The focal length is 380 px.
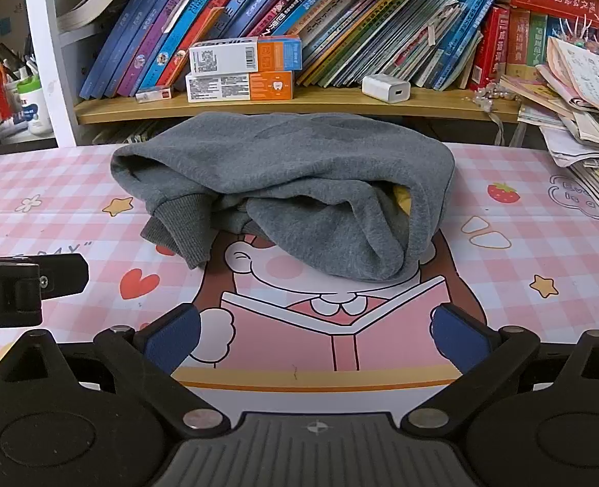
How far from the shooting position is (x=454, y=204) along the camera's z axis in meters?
0.357

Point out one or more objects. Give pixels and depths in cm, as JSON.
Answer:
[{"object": "wooden shelf", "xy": [307, 103], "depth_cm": 47.8}, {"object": "pink book", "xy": [333, 326], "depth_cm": 25.1}, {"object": "grey sweater", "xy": [287, 193], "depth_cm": 26.8}, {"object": "small white charger", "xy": [386, 88], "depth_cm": 45.7}, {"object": "pink checked tablecloth", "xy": [559, 244], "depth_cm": 30.1}, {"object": "ribbed cuff", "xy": [174, 234], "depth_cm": 27.8}]

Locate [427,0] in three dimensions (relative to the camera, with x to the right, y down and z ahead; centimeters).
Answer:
(17.6, -33.5, 43.4)

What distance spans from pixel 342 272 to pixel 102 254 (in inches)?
8.31

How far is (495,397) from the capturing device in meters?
0.063

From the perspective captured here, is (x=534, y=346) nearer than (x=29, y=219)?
Yes

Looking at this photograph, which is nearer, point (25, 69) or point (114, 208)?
point (114, 208)

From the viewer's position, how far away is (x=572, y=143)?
1.115ft

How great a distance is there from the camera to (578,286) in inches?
10.19

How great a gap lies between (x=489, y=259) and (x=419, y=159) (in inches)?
4.05

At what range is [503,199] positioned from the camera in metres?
0.362

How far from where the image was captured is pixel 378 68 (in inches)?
19.57

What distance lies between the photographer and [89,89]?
53.4cm

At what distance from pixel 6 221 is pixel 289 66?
0.406 m

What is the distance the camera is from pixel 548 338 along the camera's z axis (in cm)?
22.4

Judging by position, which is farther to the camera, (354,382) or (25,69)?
(25,69)

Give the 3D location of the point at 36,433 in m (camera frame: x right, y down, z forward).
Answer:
(-0.043, 0.032, 0.046)

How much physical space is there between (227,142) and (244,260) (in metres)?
0.119
